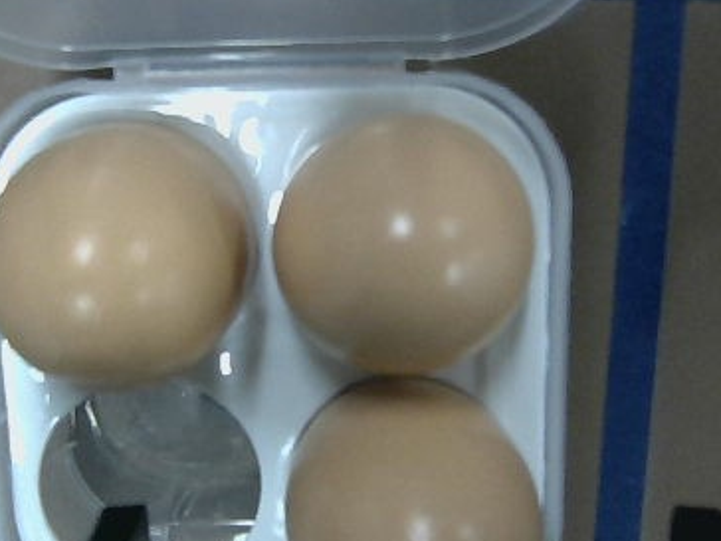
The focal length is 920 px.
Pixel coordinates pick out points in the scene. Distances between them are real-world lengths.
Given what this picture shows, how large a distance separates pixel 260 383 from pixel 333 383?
13 millimetres

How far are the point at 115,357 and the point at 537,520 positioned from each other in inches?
2.82

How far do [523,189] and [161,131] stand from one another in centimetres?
5.9

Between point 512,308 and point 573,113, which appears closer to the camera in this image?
point 512,308

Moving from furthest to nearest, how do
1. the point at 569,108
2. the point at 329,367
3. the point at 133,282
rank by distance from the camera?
the point at 569,108, the point at 329,367, the point at 133,282

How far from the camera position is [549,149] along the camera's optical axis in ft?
0.591

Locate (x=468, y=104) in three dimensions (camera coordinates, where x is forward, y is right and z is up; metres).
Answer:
(0.151, 0.018, 0.027)

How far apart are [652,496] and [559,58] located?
96mm

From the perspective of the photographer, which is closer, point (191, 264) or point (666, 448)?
point (191, 264)

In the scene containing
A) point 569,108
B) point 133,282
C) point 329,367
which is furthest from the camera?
point 569,108

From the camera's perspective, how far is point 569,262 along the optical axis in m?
0.188

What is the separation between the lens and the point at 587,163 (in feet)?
0.613

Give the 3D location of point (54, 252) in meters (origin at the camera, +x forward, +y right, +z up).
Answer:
(0.131, -0.044, 0.003)

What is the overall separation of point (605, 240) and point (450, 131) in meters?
0.065

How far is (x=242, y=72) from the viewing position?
15.1cm

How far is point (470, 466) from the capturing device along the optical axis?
146mm

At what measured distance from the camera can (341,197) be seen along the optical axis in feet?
0.443

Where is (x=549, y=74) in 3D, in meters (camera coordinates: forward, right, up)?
(0.183, 0.038, 0.039)

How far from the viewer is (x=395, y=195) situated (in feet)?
0.438

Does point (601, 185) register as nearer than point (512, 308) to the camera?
No

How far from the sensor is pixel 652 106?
7.28 inches

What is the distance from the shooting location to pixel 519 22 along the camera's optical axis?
7.09 inches

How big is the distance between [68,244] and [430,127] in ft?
0.185
